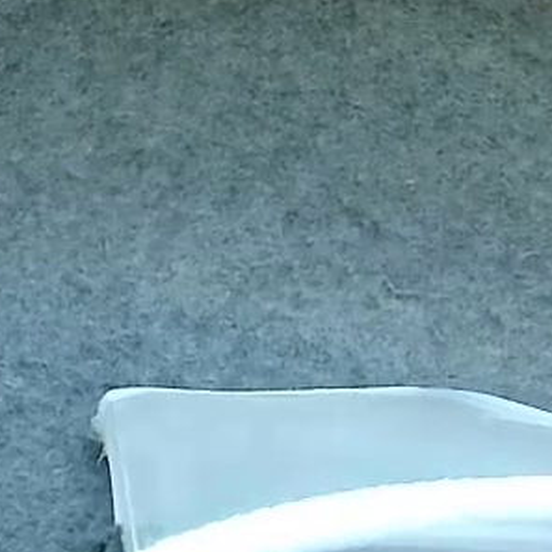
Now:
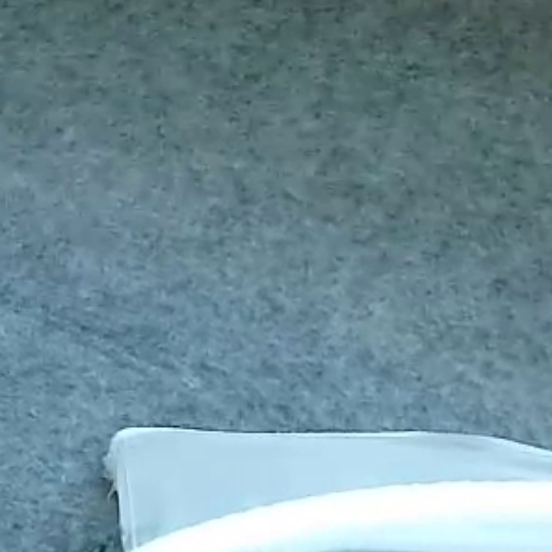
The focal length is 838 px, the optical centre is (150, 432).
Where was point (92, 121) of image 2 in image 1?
out of view
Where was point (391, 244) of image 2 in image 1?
[181, 203]
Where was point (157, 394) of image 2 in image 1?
out of view
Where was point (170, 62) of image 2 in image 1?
out of view
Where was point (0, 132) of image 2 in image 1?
out of view
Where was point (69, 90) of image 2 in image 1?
out of view
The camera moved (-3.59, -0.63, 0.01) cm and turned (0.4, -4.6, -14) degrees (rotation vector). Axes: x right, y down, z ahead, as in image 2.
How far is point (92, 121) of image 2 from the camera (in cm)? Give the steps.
Match in image 1: out of view, so can't triangulate
Depth ≈ 36.6 cm
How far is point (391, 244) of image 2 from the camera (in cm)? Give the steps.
Match in image 1: (181, 203)
Lens distortion: small
Without the rotation = (181, 203) rotated by (-0.4, 4.6, 14) degrees = (302, 230)
Parallax in x = 302 - 391 = -89 px
Pixels from centre = 302 - 150 = 152 px
Depth = (focal length × move right - pixels from centre × move ahead) / parallax = (838 × (-3.59) - 152 × 0.01) / (-89) = (-3008.42 - 1.52) / (-89) = -3009.94 / (-89) = 33.8 cm
